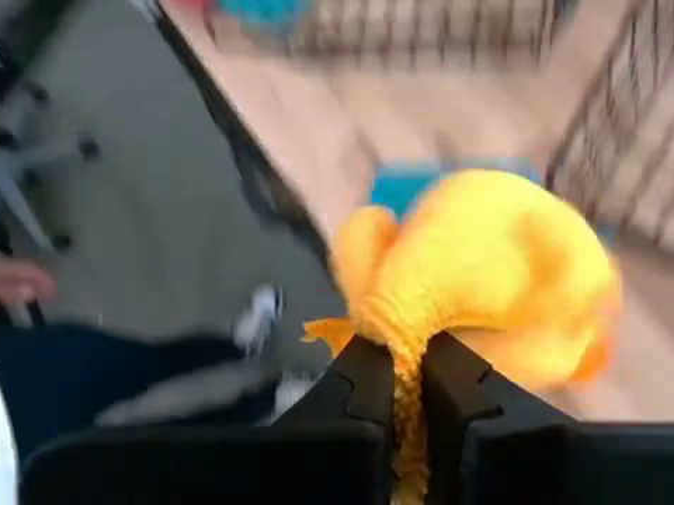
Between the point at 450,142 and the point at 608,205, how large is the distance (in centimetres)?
15.0

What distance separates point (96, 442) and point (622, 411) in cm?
43.0

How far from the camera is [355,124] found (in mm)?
476

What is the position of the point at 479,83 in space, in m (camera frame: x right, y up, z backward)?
(0.134, 0.159, -0.422)

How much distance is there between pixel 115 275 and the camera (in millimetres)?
1491

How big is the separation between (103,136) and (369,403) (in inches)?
68.54

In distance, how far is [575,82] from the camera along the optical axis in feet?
1.267

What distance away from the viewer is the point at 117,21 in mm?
1584

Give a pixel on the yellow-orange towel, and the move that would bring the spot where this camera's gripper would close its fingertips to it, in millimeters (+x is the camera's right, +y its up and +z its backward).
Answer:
[395, 326], offset (-5, 5, 22)

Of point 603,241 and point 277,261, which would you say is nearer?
point 603,241

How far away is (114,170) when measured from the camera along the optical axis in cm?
152.5

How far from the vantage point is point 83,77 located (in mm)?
1624

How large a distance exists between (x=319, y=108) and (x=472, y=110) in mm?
163

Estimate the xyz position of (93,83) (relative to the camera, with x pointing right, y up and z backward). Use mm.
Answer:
(-837, 583, -1603)

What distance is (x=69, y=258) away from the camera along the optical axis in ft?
5.200

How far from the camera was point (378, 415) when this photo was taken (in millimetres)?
60

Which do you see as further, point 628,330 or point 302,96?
point 302,96

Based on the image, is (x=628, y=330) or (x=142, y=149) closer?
(x=628, y=330)
